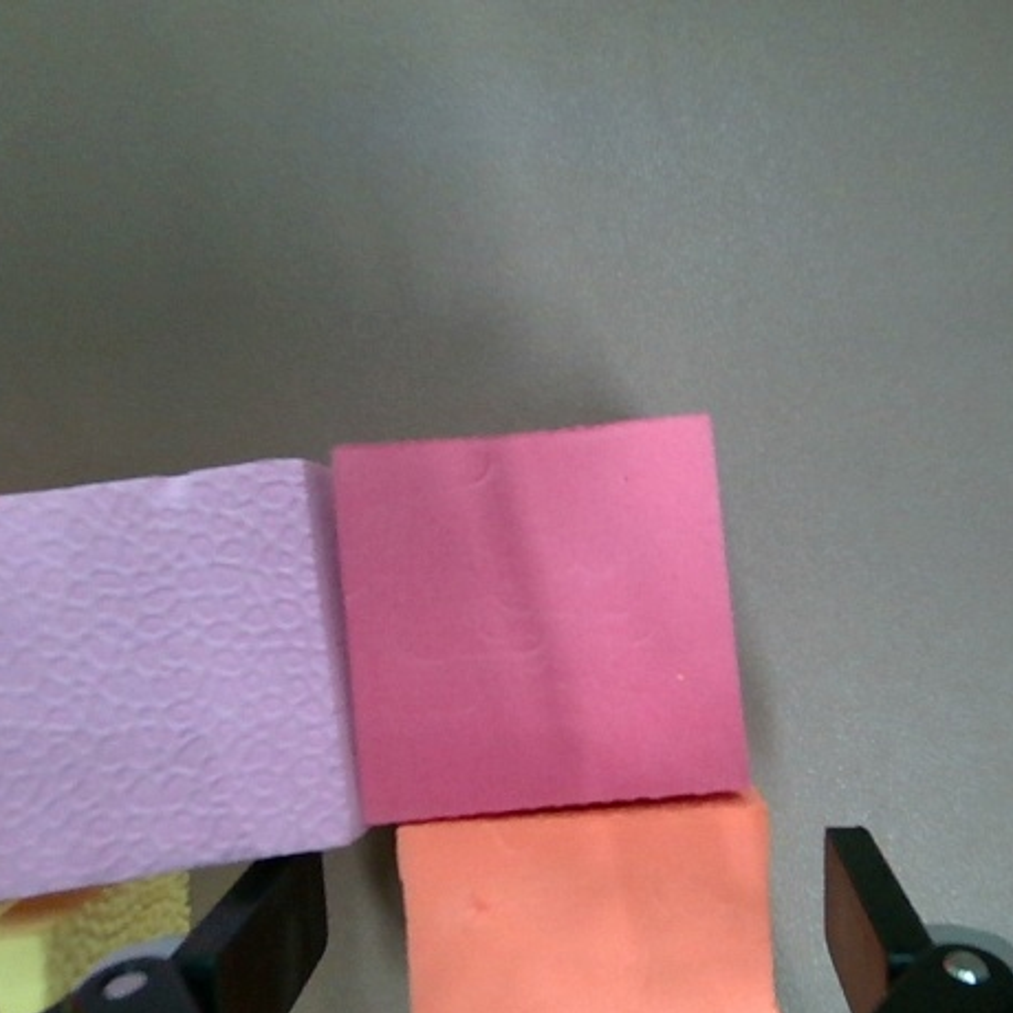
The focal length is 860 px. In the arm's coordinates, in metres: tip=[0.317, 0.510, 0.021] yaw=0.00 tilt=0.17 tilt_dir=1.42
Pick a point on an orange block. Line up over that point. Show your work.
Orange block: pixel (584, 895)
Where the gripper would land: (576, 842)
Offset right in the picture ≈ 0.003 m
Offset up in the picture ≈ 0.003 m
Picture right, in the arm's axes = (cos(yaw), sin(yaw)) = (cos(0.00), sin(0.00)) = (1.000, 0.000)
Picture up, in the arm's axes = (-sin(yaw), cos(yaw)) = (0.000, 1.000)
Move = offset right · picture right + offset up · picture up = 0.003 · (1.000, 0.000) + 0.003 · (0.000, 1.000) = (0.003, 0.003) m
Goal = tip + move = (0.317, 0.510) + (0.003, 0.003) = (0.320, 0.513) m
Distance to move = √(0.003² + 0.003²) = 0.004 m
Lined up before moving (within 0.02 m)? 0.004 < 0.02, so yes
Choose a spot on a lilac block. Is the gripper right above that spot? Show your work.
Lilac block: pixel (135, 707)
Where the gripper would land: (576, 842)
Offset right in the picture ≈ -0.060 m
Offset up in the picture ≈ 0.033 m
Picture right, in the arm's axes = (cos(yaw), sin(yaw)) = (cos(0.00), sin(0.00)) = (1.000, 0.000)
Picture up, in the arm's axes = (-sin(yaw), cos(yaw)) = (0.000, 1.000)
Move = offset right · picture right + offset up · picture up = -0.060 · (1.000, 0.000) + 0.033 · (0.000, 1.000) = (-0.060, 0.033) m
Goal = tip + move = (0.317, 0.510) + (-0.060, 0.033) = (0.257, 0.543) m
Distance to move = √((-0.060)² + 0.033²) = 0.068 m
Lined up (within 0.02 m)? 0.068 ≥ 0.02, so no
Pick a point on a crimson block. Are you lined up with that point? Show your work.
Crimson block: pixel (531, 617)
Where the gripper would land: (576, 842)
Offset right in the picture ≈ -0.005 m
Offset up in the picture ≈ 0.045 m
Picture right, in the arm's axes = (cos(yaw), sin(yaw)) = (cos(0.00), sin(0.00)) = (1.000, 0.000)
Picture up, in the arm's axes = (-sin(yaw), cos(yaw)) = (0.000, 1.000)
Move = offset right · picture right + offset up · picture up = -0.005 · (1.000, 0.000) + 0.045 · (0.000, 1.000) = (-0.005, 0.045) m
Goal = tip + move = (0.317, 0.510) + (-0.005, 0.045) = (0.312, 0.555) m
Distance to move = √((-0.005)² + 0.045²) = 0.045 m
Lined up (within 0.02 m)? 0.045 ≥ 0.02, so no
